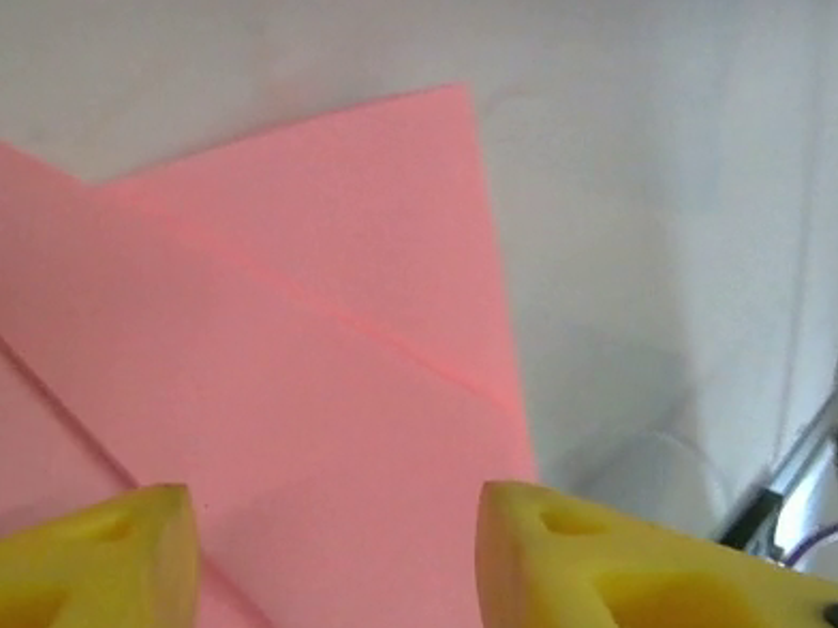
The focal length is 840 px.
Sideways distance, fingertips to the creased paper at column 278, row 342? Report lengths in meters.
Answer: left 0.009 metres
